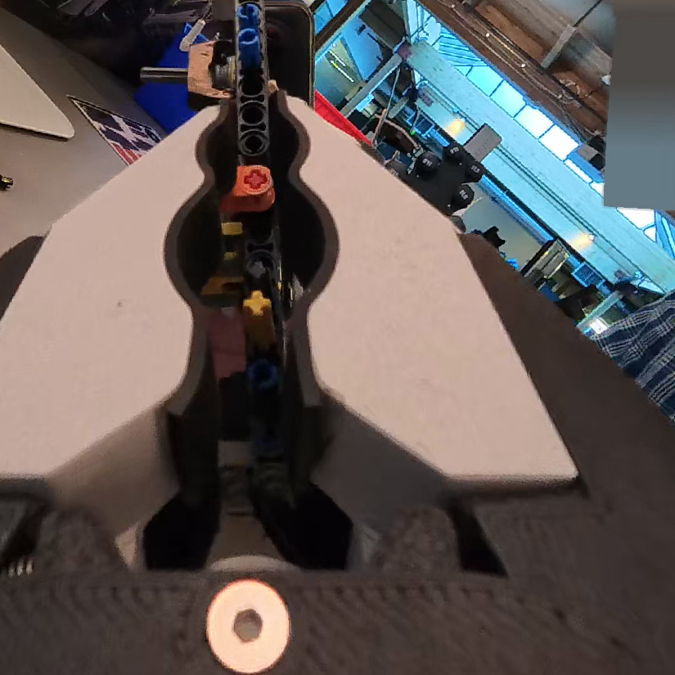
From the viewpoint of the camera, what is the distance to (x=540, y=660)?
0.188ft

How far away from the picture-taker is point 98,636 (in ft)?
0.177

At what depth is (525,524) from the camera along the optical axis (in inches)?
2.71

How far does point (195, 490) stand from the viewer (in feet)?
0.275

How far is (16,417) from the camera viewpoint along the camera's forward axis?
69 mm

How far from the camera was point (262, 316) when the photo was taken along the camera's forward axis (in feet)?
0.385

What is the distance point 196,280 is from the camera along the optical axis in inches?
4.08

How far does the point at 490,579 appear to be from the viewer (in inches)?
2.52

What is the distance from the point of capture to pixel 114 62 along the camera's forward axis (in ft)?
2.176
